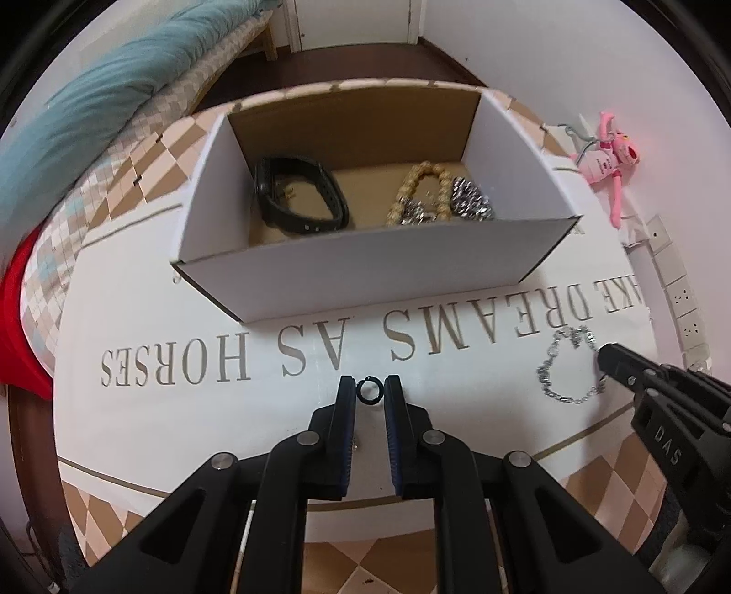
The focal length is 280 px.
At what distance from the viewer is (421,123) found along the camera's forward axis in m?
0.166

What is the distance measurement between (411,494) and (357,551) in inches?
3.60

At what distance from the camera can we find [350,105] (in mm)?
148

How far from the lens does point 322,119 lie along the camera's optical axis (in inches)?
6.05

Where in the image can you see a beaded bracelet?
(423, 191)

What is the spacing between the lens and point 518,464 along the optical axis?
2.38 inches

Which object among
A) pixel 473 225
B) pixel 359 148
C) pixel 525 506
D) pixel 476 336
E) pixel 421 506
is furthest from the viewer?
pixel 359 148

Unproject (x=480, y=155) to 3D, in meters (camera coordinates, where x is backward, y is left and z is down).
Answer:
(-0.171, -0.083, -0.113)

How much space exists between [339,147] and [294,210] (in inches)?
2.23

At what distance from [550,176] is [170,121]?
580 mm

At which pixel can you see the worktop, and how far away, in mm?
[182,411], 136 mm

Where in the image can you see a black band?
(299,201)

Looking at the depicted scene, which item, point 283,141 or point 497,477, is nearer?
point 497,477

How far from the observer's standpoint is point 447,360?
0.487ft

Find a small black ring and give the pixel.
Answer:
[368, 392]

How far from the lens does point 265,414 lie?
138mm

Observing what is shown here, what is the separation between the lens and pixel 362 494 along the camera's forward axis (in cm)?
12.3

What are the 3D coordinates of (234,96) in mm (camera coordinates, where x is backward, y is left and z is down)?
(-1064, 724, -1158)

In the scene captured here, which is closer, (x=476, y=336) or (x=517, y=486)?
(x=517, y=486)

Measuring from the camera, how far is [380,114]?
15.7 cm

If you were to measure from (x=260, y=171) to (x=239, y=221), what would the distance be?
3.6 centimetres
